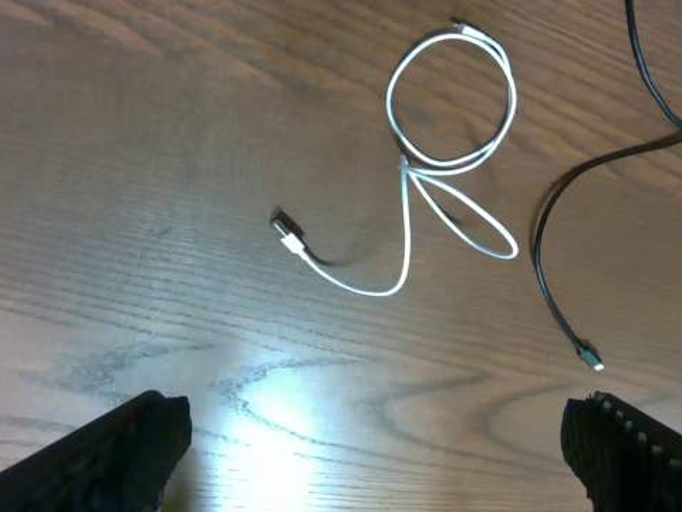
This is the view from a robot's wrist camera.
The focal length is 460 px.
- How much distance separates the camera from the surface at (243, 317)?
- about 0.333 meters
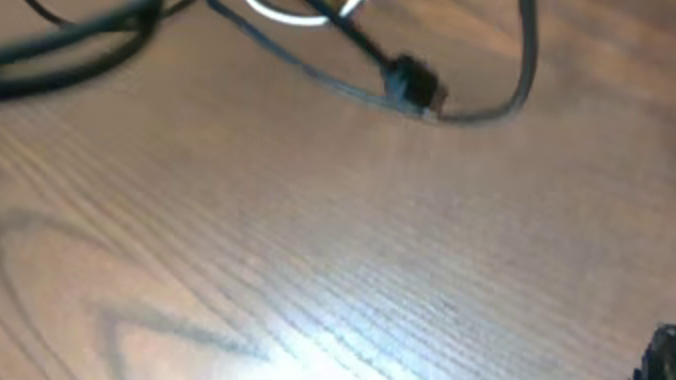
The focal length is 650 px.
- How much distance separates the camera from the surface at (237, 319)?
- about 0.335 meters
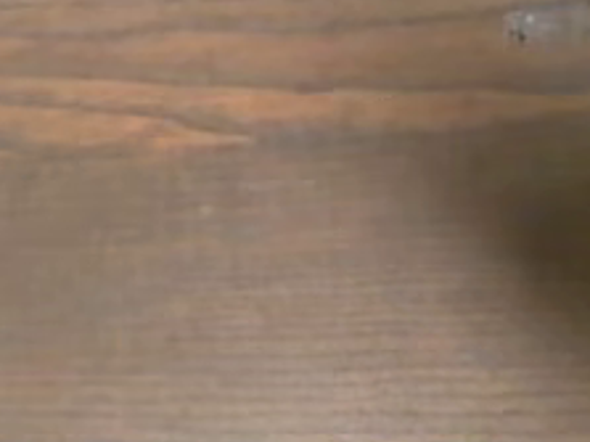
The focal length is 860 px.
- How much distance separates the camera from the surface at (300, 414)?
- about 0.299 meters
